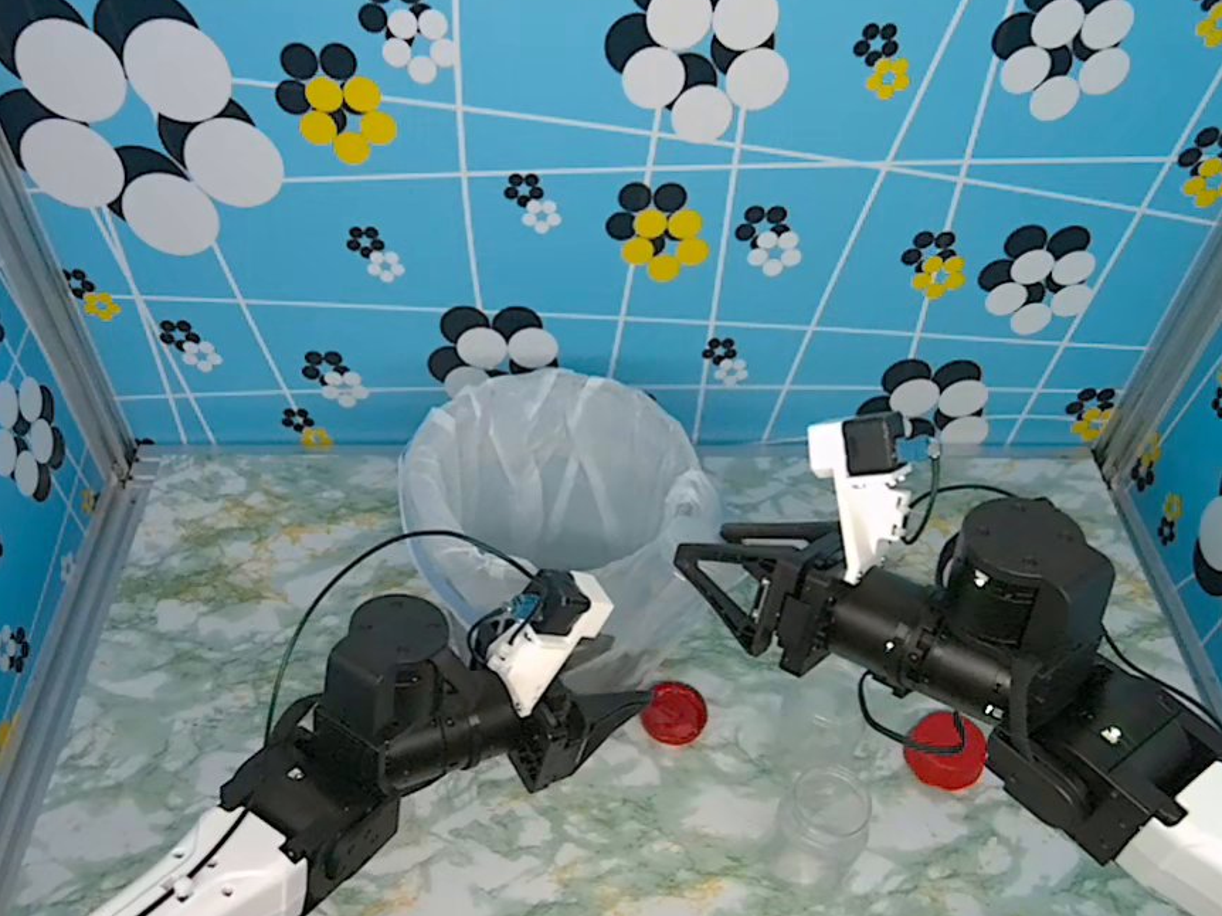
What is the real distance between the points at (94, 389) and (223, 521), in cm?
20.8
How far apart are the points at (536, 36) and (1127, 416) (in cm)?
79.2
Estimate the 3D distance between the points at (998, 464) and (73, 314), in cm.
104.9
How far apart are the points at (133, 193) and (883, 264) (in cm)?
75.0
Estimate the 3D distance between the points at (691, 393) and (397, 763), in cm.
71.7
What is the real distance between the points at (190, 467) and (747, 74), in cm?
74.2
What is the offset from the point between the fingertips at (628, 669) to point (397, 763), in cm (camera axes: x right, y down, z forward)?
-14.6, 4.2, -11.0
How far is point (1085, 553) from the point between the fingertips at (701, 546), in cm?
22.9
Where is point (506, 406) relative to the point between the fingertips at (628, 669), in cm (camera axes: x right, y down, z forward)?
-9.3, -20.9, 18.0
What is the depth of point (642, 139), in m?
0.977
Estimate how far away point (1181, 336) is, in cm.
110.1
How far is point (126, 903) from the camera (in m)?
0.501
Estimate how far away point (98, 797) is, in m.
0.960
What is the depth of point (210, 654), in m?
1.054
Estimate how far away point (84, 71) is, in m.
0.923
